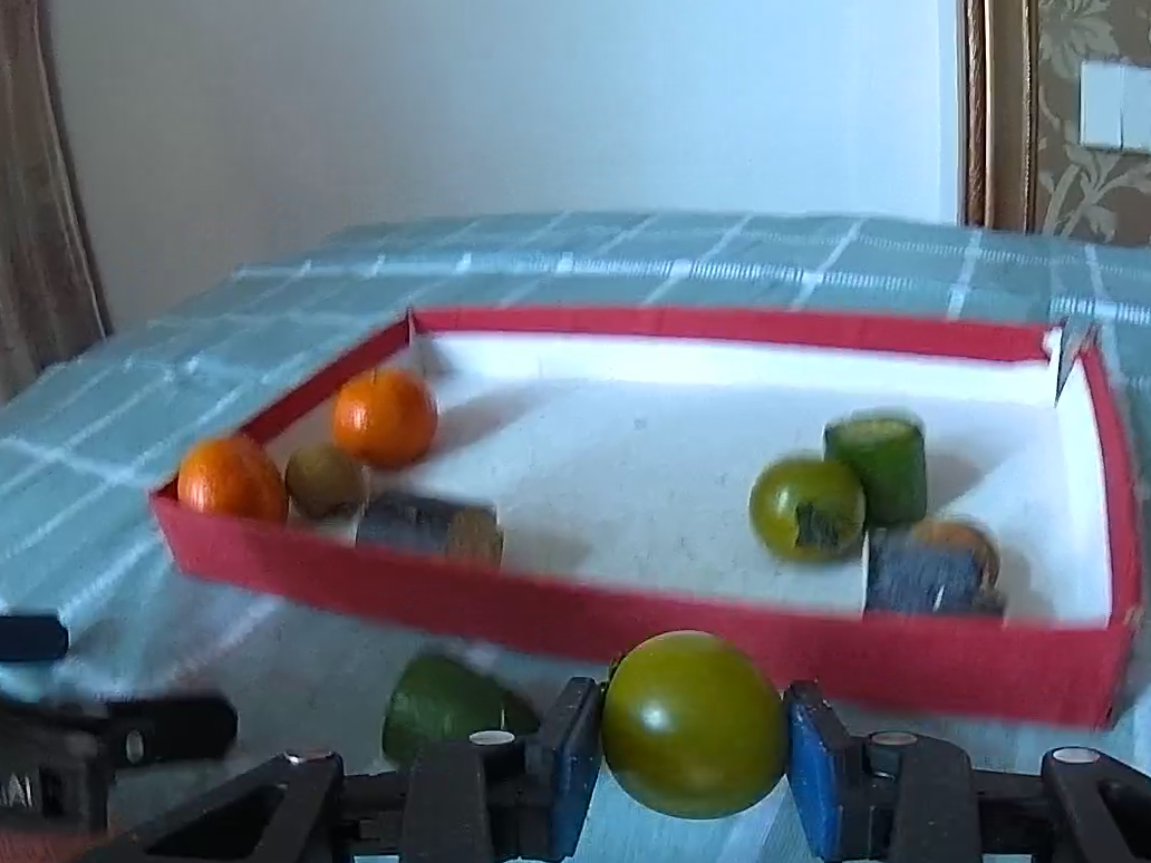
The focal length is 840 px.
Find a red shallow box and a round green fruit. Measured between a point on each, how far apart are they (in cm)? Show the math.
Red shallow box: pixel (616, 438), depth ~ 32.7 cm
Round green fruit: pixel (689, 720), depth ~ 11.5 cm
Gap across the image ~ 6.2 cm
Depth gap = 32.7 - 11.5 = 21.2 cm
Total distance = sqrt(gap across the image**2 + depth gap**2) = sqrt(6.2**2 + 21.2**2) = 22.1 cm
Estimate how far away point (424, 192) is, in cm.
93.0
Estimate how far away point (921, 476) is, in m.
0.26
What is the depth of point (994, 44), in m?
0.69
